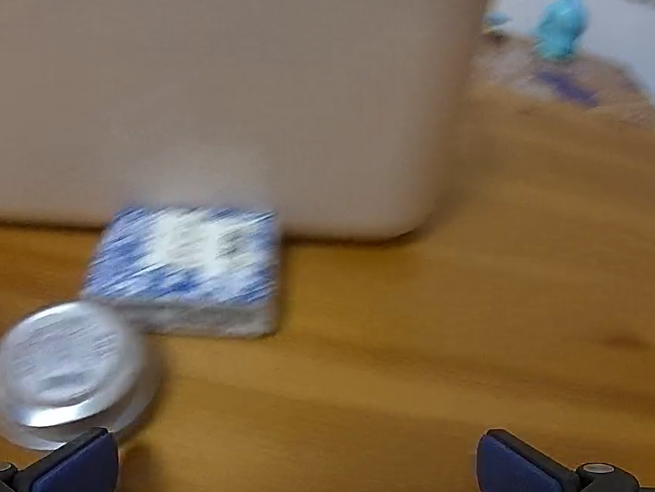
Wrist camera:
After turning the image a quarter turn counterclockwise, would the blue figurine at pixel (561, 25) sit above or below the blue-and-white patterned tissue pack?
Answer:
above
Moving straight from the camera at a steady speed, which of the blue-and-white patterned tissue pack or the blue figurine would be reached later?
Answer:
the blue figurine
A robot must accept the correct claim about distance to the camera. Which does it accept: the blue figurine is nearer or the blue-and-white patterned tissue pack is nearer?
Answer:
the blue-and-white patterned tissue pack is nearer
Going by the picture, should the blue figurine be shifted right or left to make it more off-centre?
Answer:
right
